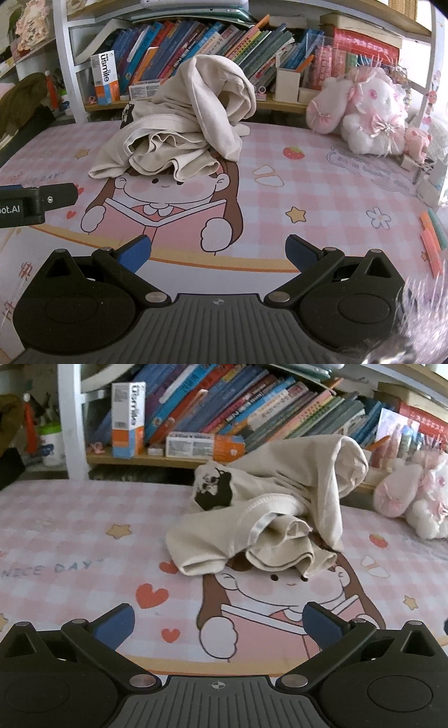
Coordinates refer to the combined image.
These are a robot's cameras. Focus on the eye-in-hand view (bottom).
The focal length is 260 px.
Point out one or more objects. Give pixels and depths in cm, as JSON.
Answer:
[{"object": "pink checked desk mat", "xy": [62, 546], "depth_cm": 28.9}, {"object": "cream garment", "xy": [274, 508], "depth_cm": 27.2}]

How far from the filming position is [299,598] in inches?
10.35

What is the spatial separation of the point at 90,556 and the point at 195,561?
0.130m

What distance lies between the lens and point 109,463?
17.62 inches

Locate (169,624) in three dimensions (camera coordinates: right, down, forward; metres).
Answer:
(-0.049, 0.071, 0.223)

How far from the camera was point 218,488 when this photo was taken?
12.03 inches

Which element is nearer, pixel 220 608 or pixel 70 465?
pixel 220 608

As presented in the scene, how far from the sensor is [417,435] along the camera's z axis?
1.408ft

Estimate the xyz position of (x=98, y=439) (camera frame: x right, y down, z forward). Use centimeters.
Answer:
(-26.6, -22.7, 47.2)

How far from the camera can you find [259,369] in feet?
1.325

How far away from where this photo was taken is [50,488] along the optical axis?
410mm

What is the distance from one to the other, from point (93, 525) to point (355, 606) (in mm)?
352

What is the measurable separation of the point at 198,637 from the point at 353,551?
25.4 centimetres

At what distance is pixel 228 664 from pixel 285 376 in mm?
478

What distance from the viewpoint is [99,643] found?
7.6 cm

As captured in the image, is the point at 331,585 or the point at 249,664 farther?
the point at 331,585

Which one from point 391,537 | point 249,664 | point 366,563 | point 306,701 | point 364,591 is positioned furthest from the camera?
point 391,537

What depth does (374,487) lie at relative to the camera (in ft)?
1.532
